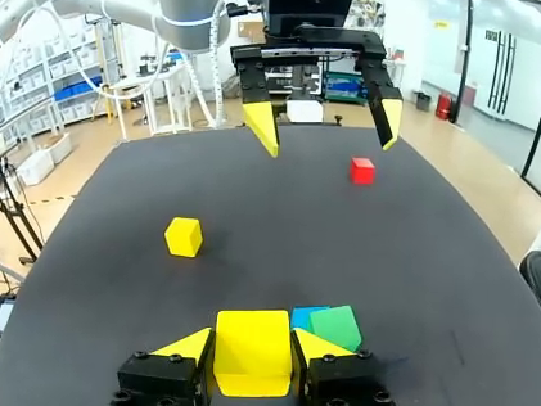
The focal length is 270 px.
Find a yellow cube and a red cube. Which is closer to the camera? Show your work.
Yellow cube: at (184, 237), depth ≈ 27.7 cm
Red cube: at (361, 171), depth ≈ 39.1 cm
Comparison: 27.7 < 39.1
Closer to the camera: yellow cube
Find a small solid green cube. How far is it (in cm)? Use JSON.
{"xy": [333, 325], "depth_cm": 16.5}
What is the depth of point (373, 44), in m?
0.180
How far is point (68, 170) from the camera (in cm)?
219.1
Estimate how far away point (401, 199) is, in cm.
37.1
